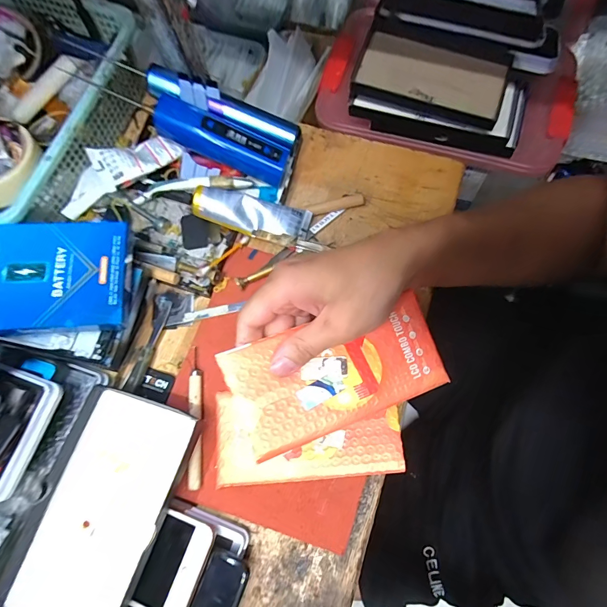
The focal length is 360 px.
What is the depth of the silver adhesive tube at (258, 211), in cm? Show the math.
Edges: (193, 195), (307, 232)
Real span parallel to the image plane ≈ 12.6 cm
Apparent span = sqrt((307 - 193)^2 + (232 - 195)^2) = 120 px
Distance from the camera = focal length * real span / apparent span = 360 * 12.6 / 120 = 37.8 cm
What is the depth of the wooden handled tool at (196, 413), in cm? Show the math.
Edges: (195, 348), (194, 491)
Real span parallel to the image plane ≈ 13.4 cm
Apparent span = sqrt((195 - 194)^2 + (491 - 348)^2) = 143 px
Distance from the camera = focal length * real span / apparent span = 360 * 13.4 / 143 = 33.7 cm
